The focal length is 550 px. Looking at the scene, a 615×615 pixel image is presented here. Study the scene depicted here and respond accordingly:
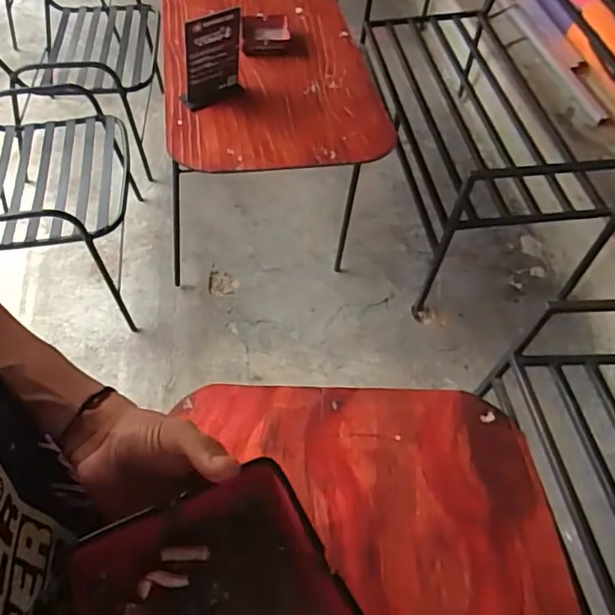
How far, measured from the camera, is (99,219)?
1.922 meters

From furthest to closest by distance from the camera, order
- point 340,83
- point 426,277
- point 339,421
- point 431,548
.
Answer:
point 426,277, point 340,83, point 339,421, point 431,548

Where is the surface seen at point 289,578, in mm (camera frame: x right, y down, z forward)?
(-14, 154, 334)

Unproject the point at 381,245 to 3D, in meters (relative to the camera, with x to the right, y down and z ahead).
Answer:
(0.240, -0.230, 1.995)

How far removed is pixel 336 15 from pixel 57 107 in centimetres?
122.4

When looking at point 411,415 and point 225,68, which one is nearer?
point 411,415

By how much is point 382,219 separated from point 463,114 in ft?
2.383

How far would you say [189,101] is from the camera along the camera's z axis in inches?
53.04

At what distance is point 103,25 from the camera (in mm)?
2257

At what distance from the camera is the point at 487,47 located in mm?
2290

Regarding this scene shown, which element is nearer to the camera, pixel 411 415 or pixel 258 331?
pixel 411 415

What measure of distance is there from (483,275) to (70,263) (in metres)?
1.409

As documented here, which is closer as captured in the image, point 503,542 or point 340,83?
point 503,542

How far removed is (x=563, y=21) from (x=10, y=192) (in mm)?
2208

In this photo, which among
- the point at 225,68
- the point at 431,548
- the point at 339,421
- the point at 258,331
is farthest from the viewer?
the point at 258,331

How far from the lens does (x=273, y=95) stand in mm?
1433

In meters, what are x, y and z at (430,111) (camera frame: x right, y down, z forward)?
(0.503, -0.854, 2.438)

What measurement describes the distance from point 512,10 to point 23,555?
2782mm

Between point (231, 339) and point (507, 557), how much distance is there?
3.371ft

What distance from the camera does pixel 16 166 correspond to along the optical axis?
1884 mm

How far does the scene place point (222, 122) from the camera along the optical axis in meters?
1.336

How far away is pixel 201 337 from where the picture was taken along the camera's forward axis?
1714mm

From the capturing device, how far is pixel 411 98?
2.435m
